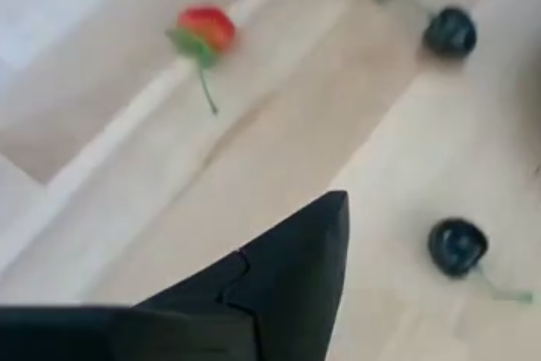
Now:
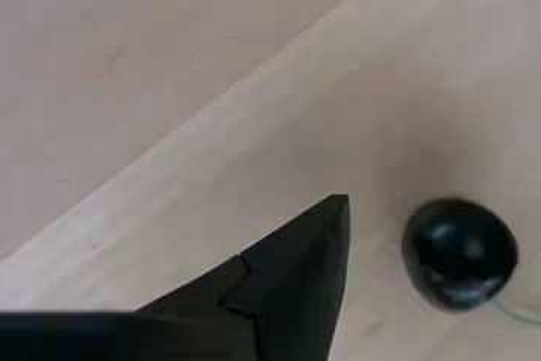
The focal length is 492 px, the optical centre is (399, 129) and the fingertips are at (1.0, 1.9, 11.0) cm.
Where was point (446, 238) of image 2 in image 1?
[443, 236]
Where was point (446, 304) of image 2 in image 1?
[452, 273]
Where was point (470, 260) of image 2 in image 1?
[462, 248]
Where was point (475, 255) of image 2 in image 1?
[463, 245]
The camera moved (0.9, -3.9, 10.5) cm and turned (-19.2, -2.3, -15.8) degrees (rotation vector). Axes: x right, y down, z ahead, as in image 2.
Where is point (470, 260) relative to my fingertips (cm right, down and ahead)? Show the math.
In image 1: (462, 248)
Lens distortion: small
With the camera's turn undone = (462, 248) rotated by (19.2, 2.3, 15.8) degrees = (468, 98)
Shift in y = 98 - 260 = -162 px
Pixels from centre = 98 - 129 = -31 px
Depth = (focal length * move down - pixels from centre * move ahead) / shift = (492 * (-3.9) - (-31) * 10.5) / (-162) = (-1918.8 - (-325.5)) / (-162) = -1593.3 / (-162) = 9.8 cm
Right of the camera = (x - centre x) * depth / focal length = (470 - 399) * 9.8 / 492 = 1.4 cm
Down from the camera = (y - centre y) * depth / focal length = (260 - 129) * 9.8 / 492 = 2.6 cm
From the fingertips = (right, down, depth) - fingertips = (1.4, 2.6, 9.8) - (1.0, 1.9, 11.0) = (0.4, 0.7, -1.2) cm
If I closed now, would that point be between the fingertips? yes
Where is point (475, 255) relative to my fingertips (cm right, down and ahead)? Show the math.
In image 1: (463, 245)
Lens distortion: small
With the camera's turn undone = (463, 245) rotated by (19.2, 2.3, 15.8) degrees = (470, 96)
Shift in y = 96 - 255 = -159 px
Pixels from centre = 96 - 129 = -33 px
Depth = (focal length * move down - pixels from centre * move ahead) / shift = (492 * (-3.9) - (-33) * 10.5) / (-159) = (-1918.8 - (-346.5)) / (-159) = -1572.3 / (-159) = 9.9 cm
Right of the camera = (x - centre x) * depth / focal length = (475 - 399) * 9.9 / 492 = 1.5 cm
Down from the camera = (y - centre y) * depth / focal length = (255 - 129) * 9.9 / 492 = 2.5 cm
From the fingertips = (right, down, depth) - fingertips = (1.5, 2.5, 9.9) - (1.0, 1.9, 11.0) = (0.5, 0.6, -1.1) cm
If I closed now, would that point be between the fingertips? yes
